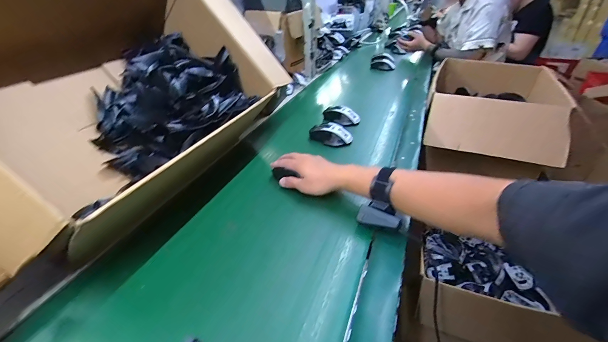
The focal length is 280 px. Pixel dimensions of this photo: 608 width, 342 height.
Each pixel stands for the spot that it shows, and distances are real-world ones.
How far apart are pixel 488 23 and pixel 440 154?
82.2cm

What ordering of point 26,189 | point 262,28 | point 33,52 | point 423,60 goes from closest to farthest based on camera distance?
1. point 26,189
2. point 33,52
3. point 262,28
4. point 423,60

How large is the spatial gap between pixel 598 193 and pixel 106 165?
2.319 feet

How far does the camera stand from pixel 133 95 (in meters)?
0.623

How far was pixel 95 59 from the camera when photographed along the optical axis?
694 mm

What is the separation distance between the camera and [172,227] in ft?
2.508

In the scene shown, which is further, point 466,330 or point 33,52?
point 466,330

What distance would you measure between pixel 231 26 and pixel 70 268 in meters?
0.720

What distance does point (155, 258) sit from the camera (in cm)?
54.1

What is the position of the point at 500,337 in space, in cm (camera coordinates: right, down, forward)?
(53.4, 45.4, 76.9)

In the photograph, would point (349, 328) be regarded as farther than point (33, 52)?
No

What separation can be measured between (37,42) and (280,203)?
65.6 cm

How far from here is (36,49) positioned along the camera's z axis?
63.9 cm

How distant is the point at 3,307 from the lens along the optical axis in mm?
378

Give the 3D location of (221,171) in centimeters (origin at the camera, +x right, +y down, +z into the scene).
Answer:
(-22.5, 0.1, 77.1)

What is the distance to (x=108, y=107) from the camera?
602 millimetres

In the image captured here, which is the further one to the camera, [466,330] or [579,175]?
[579,175]

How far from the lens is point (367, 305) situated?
1.247 feet

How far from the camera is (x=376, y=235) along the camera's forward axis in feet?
1.551

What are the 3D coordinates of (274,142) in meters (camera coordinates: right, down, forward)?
(-0.110, -0.108, 1.052)

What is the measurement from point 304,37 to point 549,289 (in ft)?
3.617

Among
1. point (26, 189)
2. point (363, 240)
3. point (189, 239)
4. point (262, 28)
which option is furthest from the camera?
point (262, 28)

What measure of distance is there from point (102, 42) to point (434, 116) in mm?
946
